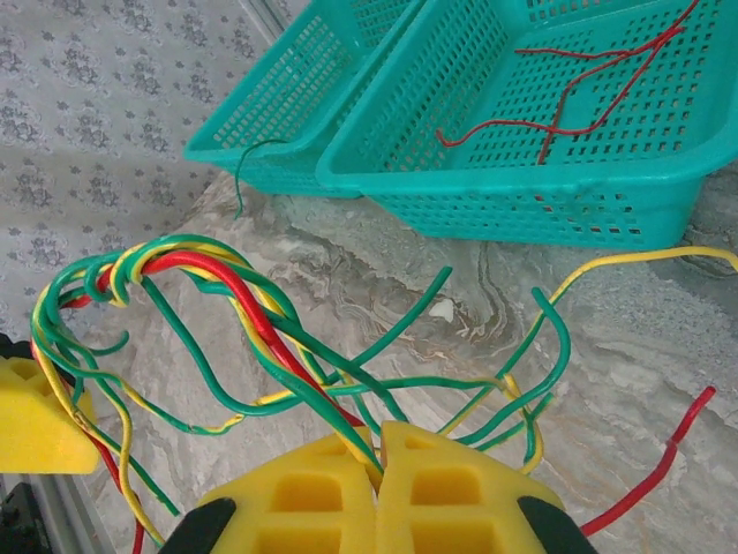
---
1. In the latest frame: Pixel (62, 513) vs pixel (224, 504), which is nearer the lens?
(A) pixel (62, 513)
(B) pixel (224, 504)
(B)
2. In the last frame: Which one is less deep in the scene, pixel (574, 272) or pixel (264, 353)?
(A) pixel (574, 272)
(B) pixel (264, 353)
(B)
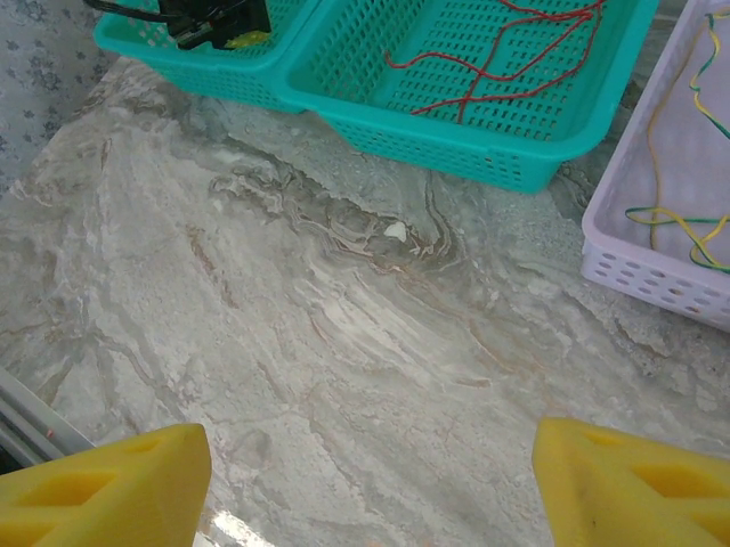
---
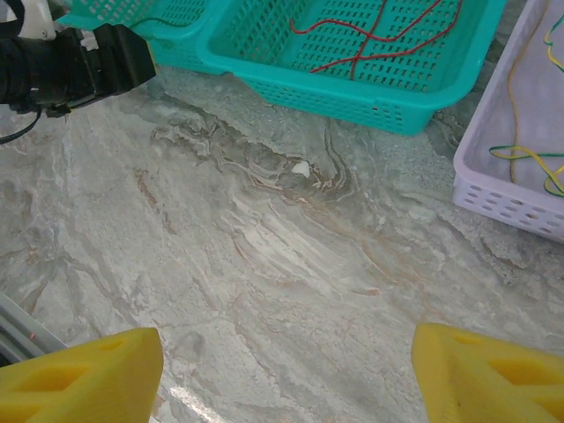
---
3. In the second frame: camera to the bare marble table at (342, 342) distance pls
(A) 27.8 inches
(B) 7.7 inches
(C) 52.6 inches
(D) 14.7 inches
(D)
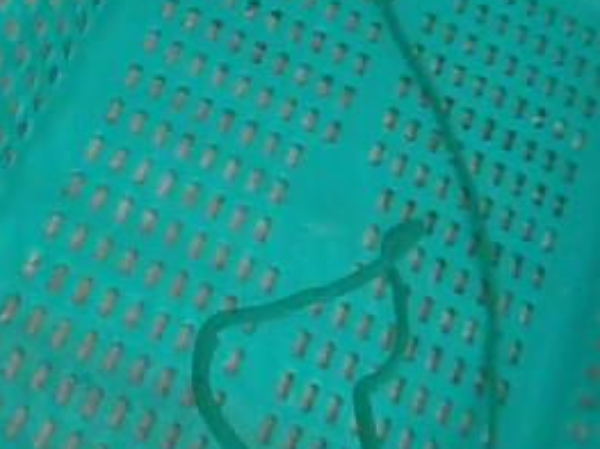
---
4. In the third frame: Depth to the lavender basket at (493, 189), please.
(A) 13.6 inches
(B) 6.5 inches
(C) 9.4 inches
(C)
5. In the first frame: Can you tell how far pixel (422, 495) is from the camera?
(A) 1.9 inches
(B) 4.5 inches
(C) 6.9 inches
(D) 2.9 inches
(D)
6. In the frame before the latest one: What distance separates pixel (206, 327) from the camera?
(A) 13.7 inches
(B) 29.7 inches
(A)
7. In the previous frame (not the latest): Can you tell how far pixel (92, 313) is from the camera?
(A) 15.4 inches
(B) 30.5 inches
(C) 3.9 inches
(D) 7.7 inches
(A)
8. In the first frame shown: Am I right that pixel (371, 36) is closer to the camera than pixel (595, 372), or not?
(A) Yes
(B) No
(B)
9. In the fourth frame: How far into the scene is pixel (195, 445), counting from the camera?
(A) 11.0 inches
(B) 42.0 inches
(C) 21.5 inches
(A)
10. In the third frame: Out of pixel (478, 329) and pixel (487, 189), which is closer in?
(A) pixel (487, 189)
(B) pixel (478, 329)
(A)
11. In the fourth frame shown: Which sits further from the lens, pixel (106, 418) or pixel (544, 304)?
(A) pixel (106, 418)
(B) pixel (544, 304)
(B)
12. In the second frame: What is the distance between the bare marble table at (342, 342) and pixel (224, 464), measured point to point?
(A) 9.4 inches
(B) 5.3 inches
(B)
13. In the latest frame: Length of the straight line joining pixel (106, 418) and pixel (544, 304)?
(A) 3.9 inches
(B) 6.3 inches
(B)
